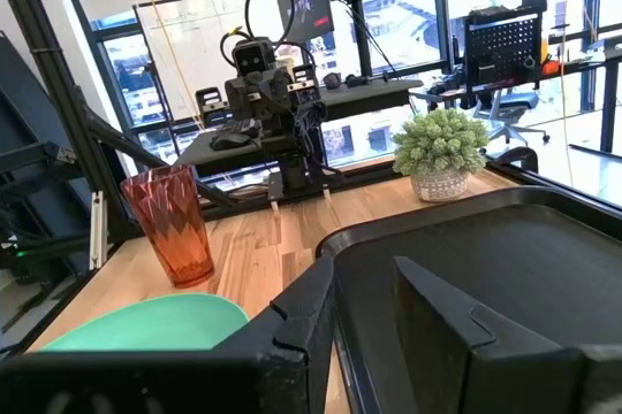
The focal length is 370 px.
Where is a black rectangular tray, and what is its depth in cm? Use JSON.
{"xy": [578, 269], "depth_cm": 39.0}
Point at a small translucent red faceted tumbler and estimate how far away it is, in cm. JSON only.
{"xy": [160, 193], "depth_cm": 48.4}
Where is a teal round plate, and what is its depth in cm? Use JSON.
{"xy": [176, 322], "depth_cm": 42.1}
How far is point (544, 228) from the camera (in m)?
0.483
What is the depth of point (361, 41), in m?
1.581
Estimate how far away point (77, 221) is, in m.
2.913
